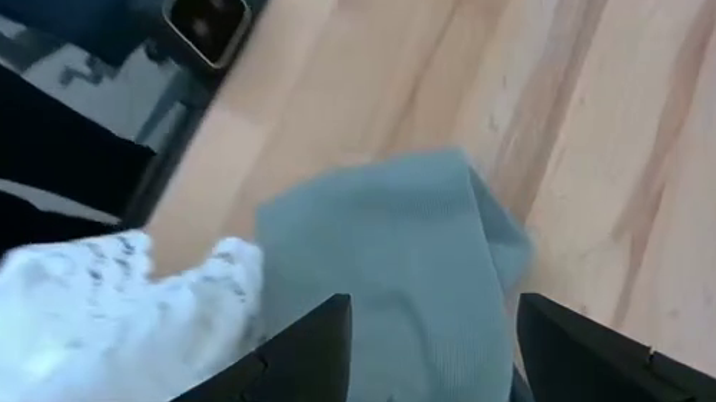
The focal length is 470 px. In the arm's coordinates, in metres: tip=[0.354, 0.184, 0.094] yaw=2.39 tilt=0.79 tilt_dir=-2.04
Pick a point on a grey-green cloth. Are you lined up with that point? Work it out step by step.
Grey-green cloth: at (401, 302)
Going straight down, the gripper lands at: (467, 350)
Error right in the image ≈ -0.023 m
Error up in the image ≈ 0.018 m
Image right, in the arm's axes = (cos(yaw), sin(yaw)) = (cos(2.39), sin(2.39)) = (-0.731, 0.683)
Image up, in the arm's axes = (-sin(yaw), cos(yaw)) = (-0.683, -0.731)
Move = error right · image right + error up · image up = -0.023 · (-0.731, 0.683) + 0.018 · (-0.683, -0.731) = (0.005, -0.029) m
Target = tip + move = (0.354, 0.184) + (0.005, -0.029) = (0.359, 0.155) m
Distance to move = √(0.005² + (-0.029)²) = 0.029 m
Lined up (within 0.02 m)? 0.029 ≥ 0.02, so no
